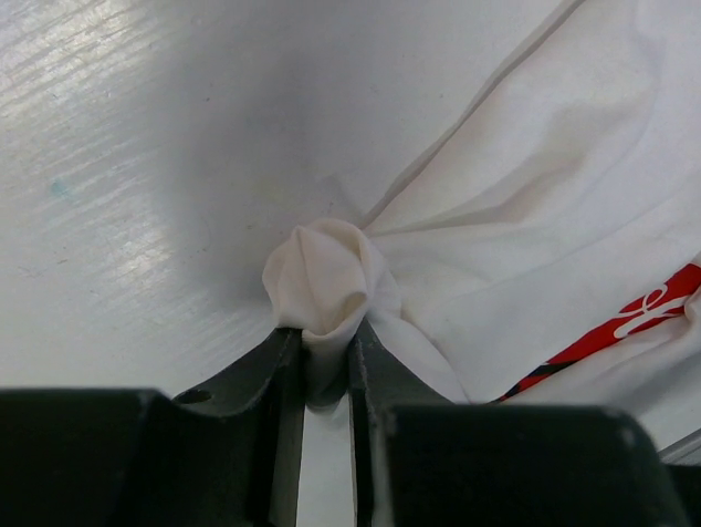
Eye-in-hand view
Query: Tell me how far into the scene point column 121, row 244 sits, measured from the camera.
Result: 5.1 inches
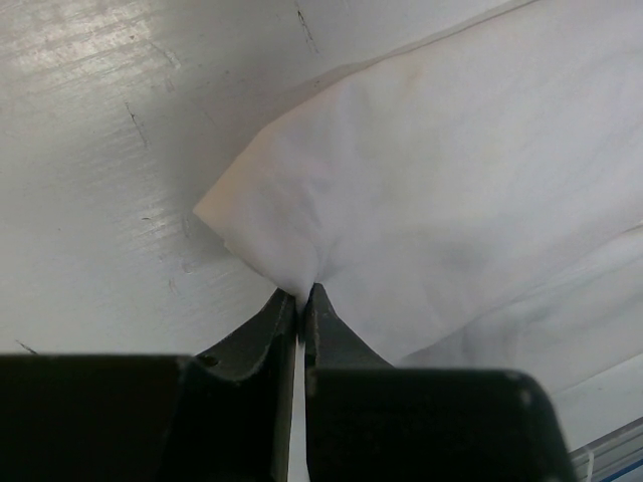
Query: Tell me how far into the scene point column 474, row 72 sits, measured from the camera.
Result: 6.0 inches
